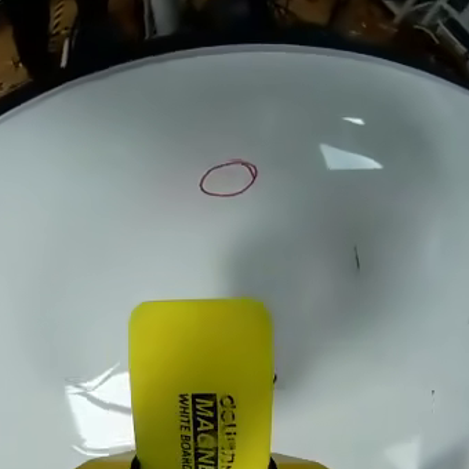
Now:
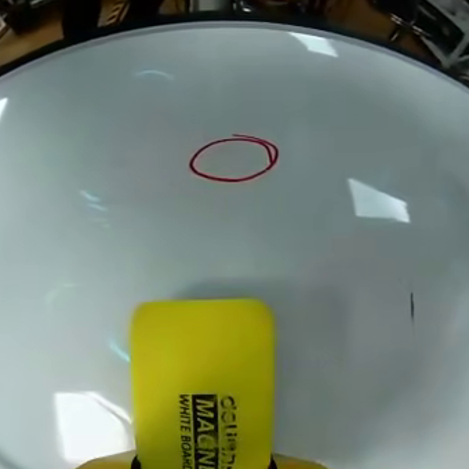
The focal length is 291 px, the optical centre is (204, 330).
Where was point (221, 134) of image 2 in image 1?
[215, 161]
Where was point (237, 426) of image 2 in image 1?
moved
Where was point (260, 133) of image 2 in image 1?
[242, 153]
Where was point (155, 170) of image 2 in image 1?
[177, 194]
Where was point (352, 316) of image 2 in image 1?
[315, 271]
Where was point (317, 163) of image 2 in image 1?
[282, 174]
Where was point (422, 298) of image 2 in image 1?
[363, 253]
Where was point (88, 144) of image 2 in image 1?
[121, 176]
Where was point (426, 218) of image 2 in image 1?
[363, 198]
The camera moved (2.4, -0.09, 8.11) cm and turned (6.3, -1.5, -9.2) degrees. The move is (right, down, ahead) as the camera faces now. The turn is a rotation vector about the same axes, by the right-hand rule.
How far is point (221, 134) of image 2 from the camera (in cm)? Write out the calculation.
In image 1: (215, 161)
Lens distortion: too large to triangulate
Estimated depth: about 12.6 cm
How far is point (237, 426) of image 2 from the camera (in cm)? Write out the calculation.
In image 1: it moved, so can't triangulate
Estimated depth: about 8.7 cm
